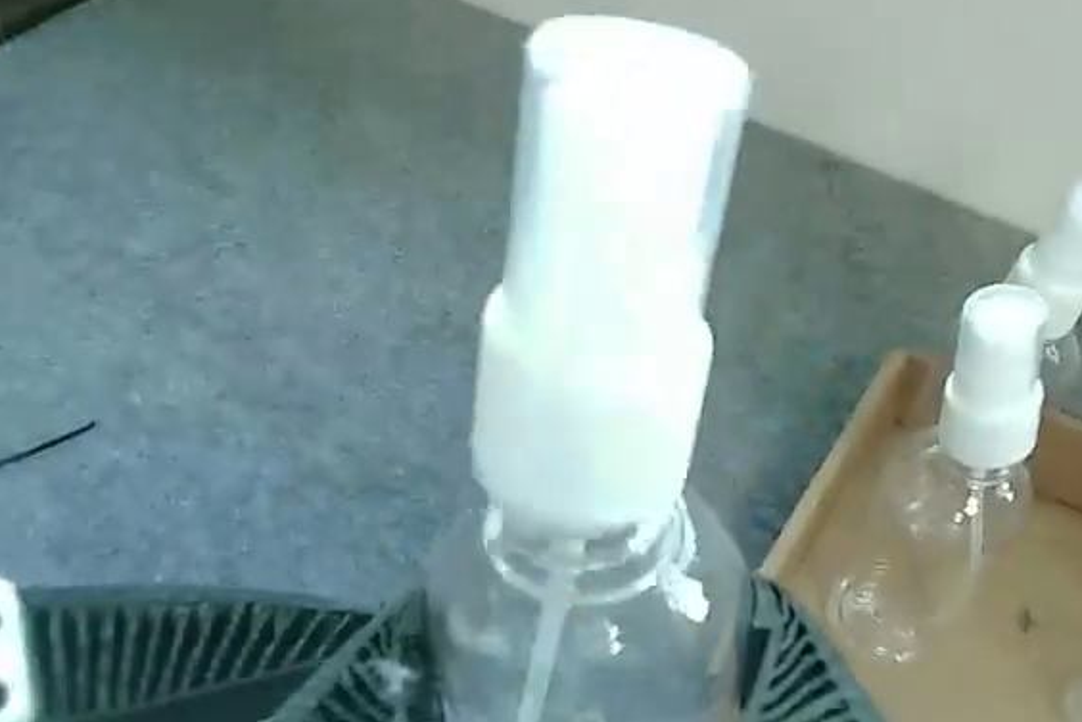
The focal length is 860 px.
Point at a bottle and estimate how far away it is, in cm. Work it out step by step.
Pixel: (950, 500)
Endpoints: (892, 443), (1028, 511)
Size in the image = √((1028 − 892)² + (511 − 443)²) = 152 px
Real size ≈ 4.1 cm
Distance = focal length × real size ÷ size in the image = 860 × 4.1 ÷ 152 = 23.2 cm
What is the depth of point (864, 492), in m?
0.33
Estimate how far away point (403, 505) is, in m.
0.34
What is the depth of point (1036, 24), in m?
0.36
